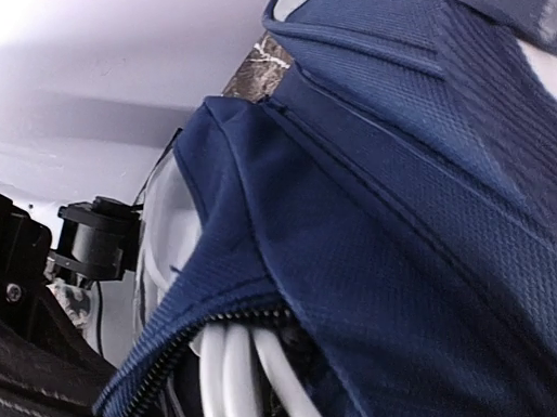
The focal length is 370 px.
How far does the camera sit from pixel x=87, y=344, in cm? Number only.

9.3

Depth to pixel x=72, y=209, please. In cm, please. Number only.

33.9

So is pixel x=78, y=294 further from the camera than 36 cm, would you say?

yes

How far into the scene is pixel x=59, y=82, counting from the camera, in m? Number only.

0.446

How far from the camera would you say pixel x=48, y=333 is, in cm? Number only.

9.5

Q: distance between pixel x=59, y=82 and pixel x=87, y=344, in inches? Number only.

19.3

